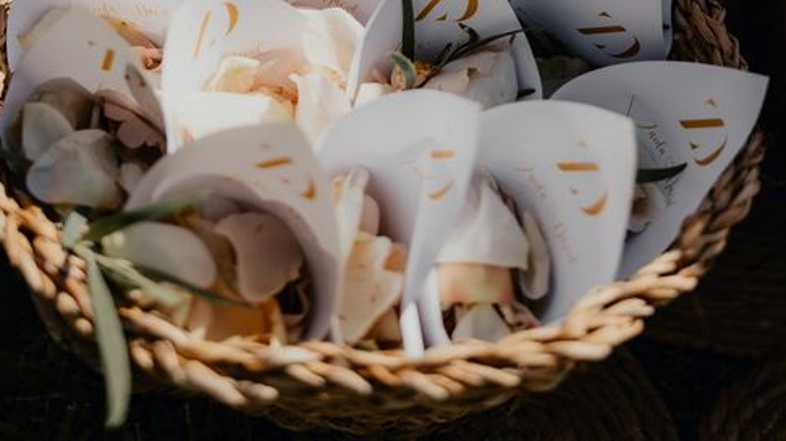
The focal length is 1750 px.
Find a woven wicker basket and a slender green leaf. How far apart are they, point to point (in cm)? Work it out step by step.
Woven wicker basket: at (333, 365), depth: about 72.9 cm
Slender green leaf: at (109, 341), depth: about 71.8 cm
Difference across the image: about 9.3 cm
Depth difference = 72.9 - 71.8 = 1.1 cm
Distance = sqrt(difference across the image^2 + depth difference^2) = sqrt(9.3^2 + 1.1^2) = 9.4 cm
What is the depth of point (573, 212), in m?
0.79
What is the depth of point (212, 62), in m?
0.83
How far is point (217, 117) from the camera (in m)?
0.80
